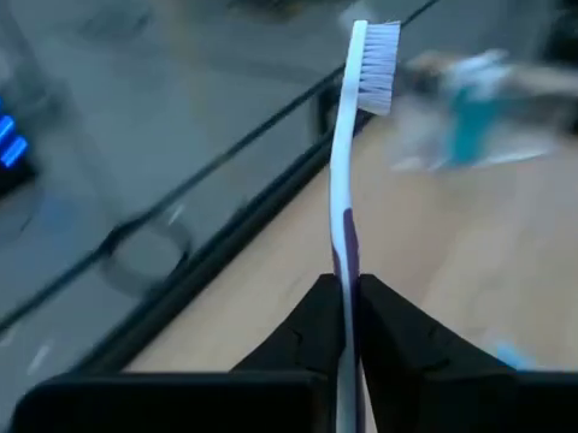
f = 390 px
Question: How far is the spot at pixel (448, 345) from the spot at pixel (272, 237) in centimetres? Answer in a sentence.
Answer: The real-world distance between the spot at pixel (448, 345) and the spot at pixel (272, 237) is approximately 29.2 centimeters.

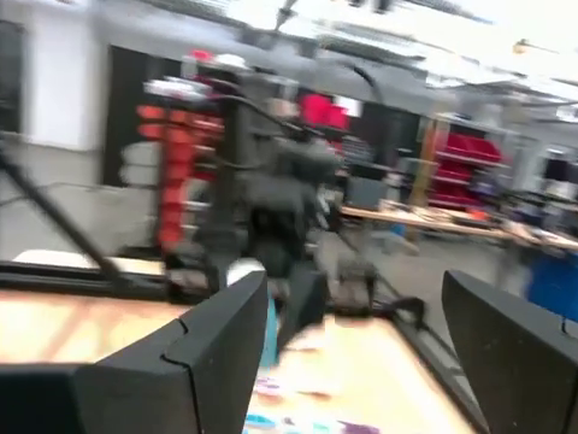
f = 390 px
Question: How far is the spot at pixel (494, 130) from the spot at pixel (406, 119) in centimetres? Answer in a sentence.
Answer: The real-world distance between the spot at pixel (494, 130) and the spot at pixel (406, 119) is approximately 125.2 centimeters.

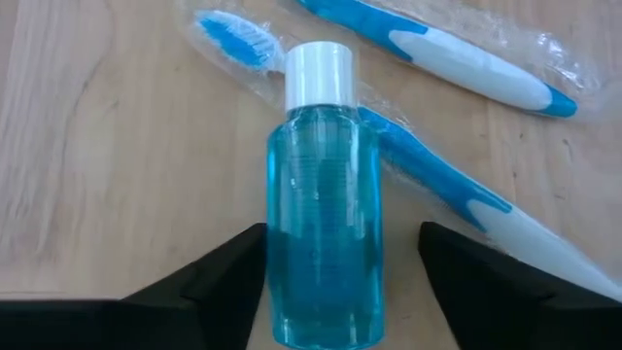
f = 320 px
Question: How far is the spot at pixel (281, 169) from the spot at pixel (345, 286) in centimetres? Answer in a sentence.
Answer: The real-world distance between the spot at pixel (281, 169) and the spot at pixel (345, 286) is approximately 3.6 centimeters.

